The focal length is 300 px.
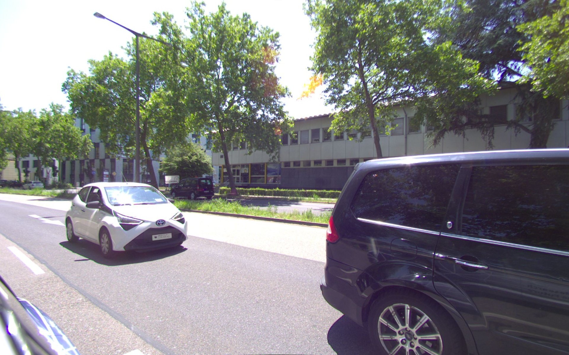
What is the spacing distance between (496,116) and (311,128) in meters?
17.6

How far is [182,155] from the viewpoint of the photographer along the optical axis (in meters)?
50.3

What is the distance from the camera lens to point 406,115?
26610 millimetres

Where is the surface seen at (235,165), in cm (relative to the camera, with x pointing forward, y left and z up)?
(4143, 622, 144)

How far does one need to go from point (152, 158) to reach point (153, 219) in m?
36.5

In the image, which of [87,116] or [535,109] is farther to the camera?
[87,116]

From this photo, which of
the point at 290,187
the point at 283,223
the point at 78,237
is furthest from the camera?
the point at 290,187

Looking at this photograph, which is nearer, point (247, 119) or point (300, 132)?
point (247, 119)

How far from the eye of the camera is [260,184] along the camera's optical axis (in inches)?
1563

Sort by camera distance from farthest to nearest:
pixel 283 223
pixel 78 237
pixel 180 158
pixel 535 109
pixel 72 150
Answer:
pixel 72 150 > pixel 180 158 > pixel 535 109 > pixel 283 223 > pixel 78 237

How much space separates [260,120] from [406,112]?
13255 mm

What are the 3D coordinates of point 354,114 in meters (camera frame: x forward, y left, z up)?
(19.41, -4.90, 3.98)

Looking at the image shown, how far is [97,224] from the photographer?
230 inches

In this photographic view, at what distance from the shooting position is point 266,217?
11520 millimetres

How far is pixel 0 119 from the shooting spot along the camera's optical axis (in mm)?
46808

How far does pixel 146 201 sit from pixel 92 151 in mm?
59683

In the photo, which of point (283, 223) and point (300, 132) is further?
point (300, 132)

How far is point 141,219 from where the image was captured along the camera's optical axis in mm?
6136

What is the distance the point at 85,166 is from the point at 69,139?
64.9 feet

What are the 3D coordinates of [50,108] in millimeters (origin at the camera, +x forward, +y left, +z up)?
(59864, 46526, 13441)

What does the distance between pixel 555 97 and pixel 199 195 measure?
74.5ft

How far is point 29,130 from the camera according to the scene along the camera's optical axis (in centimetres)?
5616

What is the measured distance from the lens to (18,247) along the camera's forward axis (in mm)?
6968
